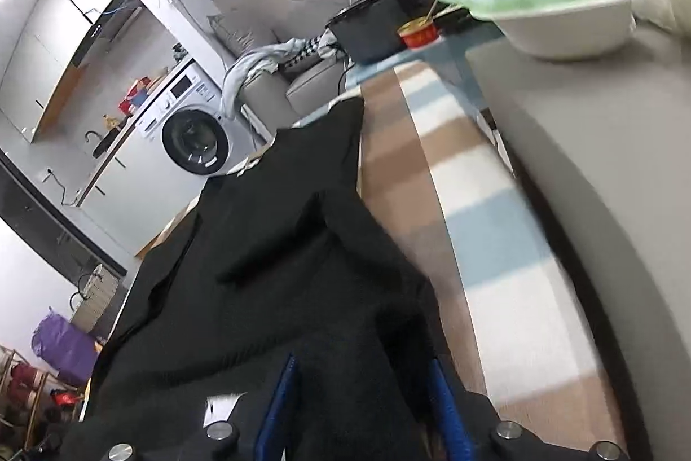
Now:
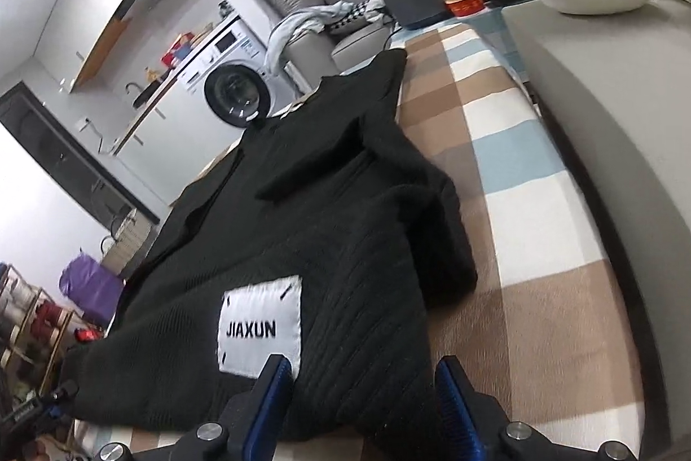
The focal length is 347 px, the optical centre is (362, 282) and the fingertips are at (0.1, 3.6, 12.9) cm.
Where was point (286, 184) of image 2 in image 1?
[247, 267]
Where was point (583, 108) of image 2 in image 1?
[563, 176]
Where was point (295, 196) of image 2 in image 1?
[259, 279]
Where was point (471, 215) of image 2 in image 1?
[451, 319]
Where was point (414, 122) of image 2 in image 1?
[378, 190]
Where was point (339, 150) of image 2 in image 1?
[300, 230]
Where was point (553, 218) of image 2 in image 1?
[541, 318]
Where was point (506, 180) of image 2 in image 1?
[487, 270]
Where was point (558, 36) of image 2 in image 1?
[531, 86]
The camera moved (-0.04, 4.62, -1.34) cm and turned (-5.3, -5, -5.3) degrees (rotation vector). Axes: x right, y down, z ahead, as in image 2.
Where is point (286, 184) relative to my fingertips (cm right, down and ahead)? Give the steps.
Same point in image 1: (247, 267)
Lens distortion: too large to triangulate
Depth ≈ 33.9 cm
Right of the camera ≈ -7.8 cm
Down from the camera ≈ -10.1 cm
Offset = (right, down, depth) - fingertips = (-7.8, -10.1, 33.9) - (0.1, 3.6, 12.9) = (-7.9, -13.7, 21.0) cm
Between the fingers? no
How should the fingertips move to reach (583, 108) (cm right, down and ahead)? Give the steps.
Same point in image 1: (563, 176)
Lens distortion: too large to triangulate
Depth ≈ 15.1 cm
Right of the camera ≈ 12.7 cm
Down from the camera ≈ -10.0 cm
Offset = (right, down, depth) - fingertips = (12.7, -10.0, 15.1) - (0.1, 3.6, 12.9) = (12.6, -13.6, 2.2) cm
Between the fingers? no
